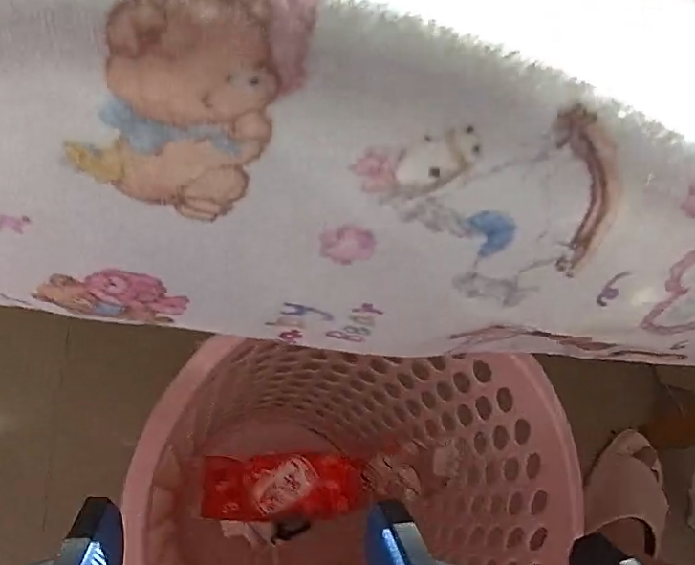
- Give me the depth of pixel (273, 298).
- 11.4 cm.
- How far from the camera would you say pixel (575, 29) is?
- 7.4 cm.
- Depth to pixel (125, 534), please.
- 20.9 cm.
